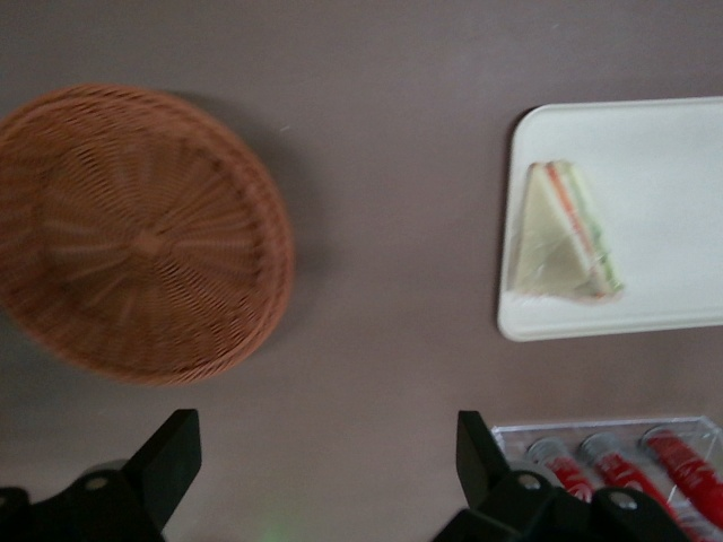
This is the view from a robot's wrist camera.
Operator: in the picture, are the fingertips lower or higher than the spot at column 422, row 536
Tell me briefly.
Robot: In the picture, the fingertips appear higher than the spot at column 422, row 536.
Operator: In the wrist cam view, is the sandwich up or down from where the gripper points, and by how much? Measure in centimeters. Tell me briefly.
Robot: You need 4.1 centimetres up.
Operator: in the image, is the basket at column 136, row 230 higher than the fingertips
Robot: Yes.
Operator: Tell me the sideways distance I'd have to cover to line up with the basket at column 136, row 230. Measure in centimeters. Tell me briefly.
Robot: 21.6 centimetres left, approximately.
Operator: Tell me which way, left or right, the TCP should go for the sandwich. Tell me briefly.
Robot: Going by the photo, right.
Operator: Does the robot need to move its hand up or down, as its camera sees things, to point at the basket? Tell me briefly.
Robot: Up.
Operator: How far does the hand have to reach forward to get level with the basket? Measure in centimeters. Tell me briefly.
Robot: It's 28.9 centimetres.
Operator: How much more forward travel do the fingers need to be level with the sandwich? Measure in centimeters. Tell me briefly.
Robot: Around 33.2 centimetres forward.
